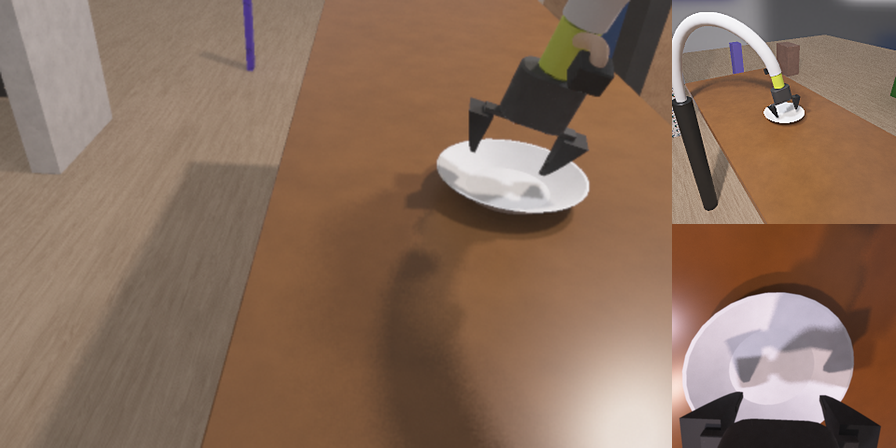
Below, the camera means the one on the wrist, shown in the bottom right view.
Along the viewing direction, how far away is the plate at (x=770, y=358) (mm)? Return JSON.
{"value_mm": 174}

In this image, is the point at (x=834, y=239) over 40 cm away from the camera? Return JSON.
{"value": false}

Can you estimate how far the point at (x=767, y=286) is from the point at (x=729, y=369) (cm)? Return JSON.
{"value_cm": 9}

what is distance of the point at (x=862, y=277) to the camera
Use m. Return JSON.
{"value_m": 0.17}

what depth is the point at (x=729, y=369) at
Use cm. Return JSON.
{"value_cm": 17}

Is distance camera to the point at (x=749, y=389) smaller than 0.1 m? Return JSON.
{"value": false}

